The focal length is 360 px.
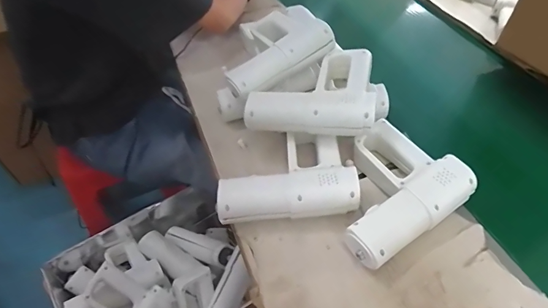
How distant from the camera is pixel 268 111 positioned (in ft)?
1.955

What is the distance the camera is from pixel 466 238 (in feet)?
1.682

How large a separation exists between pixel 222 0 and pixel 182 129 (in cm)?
33.0

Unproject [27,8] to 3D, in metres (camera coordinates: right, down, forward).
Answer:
(-0.566, -0.333, 0.826)

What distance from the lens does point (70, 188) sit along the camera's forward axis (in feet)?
3.496

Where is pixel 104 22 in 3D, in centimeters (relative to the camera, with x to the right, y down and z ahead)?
(-44.4, -34.4, 94.2)

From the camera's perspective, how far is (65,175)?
3.315ft

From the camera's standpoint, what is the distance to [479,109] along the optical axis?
0.938 m

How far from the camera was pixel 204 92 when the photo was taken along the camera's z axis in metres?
0.861

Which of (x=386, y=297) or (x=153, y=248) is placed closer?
(x=386, y=297)

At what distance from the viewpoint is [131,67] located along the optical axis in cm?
128.2

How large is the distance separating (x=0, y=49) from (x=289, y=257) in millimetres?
987

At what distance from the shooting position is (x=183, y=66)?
0.898 metres

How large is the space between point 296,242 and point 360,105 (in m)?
0.230

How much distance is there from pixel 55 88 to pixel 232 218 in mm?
1014

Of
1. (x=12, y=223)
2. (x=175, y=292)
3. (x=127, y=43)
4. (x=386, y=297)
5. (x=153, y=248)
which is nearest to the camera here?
(x=386, y=297)

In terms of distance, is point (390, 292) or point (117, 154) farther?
point (117, 154)

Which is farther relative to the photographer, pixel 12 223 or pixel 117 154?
pixel 12 223

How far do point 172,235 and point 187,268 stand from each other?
111mm

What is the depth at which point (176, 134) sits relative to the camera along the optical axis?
0.905m

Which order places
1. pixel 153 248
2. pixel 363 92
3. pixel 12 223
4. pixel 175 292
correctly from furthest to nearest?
1. pixel 12 223
2. pixel 153 248
3. pixel 175 292
4. pixel 363 92

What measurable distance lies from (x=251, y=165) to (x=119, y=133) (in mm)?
392

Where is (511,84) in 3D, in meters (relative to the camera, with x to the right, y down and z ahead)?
(0.564, -0.164, 0.854)
